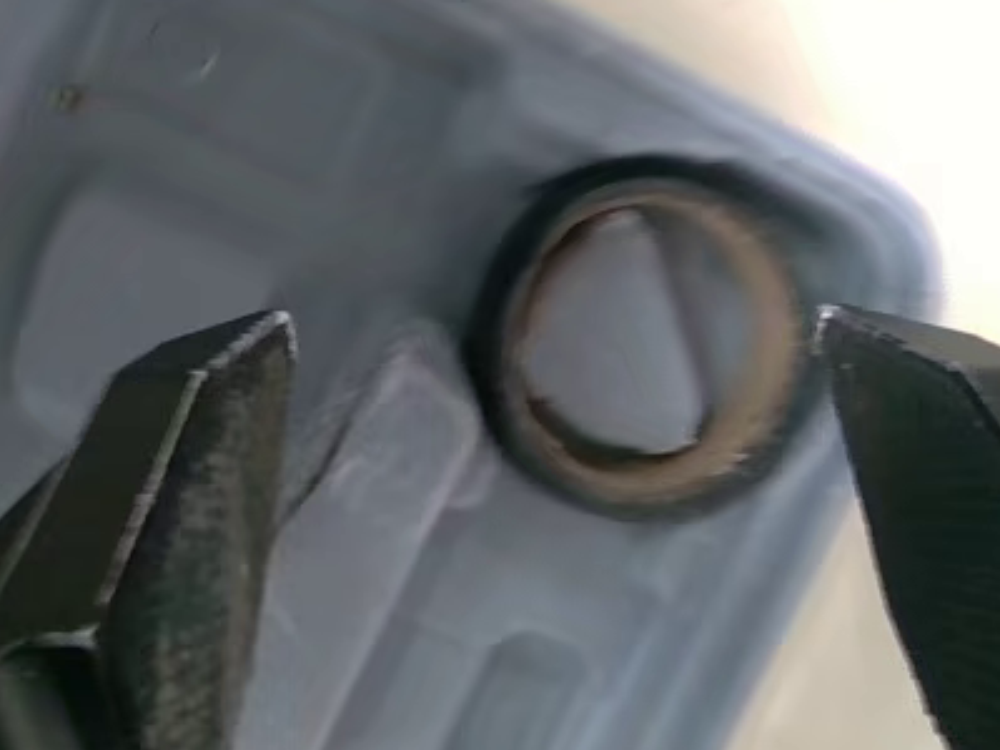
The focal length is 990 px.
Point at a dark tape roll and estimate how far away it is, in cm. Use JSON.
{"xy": [625, 482], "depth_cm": 11.7}
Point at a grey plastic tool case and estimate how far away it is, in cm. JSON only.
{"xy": [6, 131], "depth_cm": 11.4}
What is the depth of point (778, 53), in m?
0.126
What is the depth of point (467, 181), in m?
0.117
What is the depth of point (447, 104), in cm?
11.6
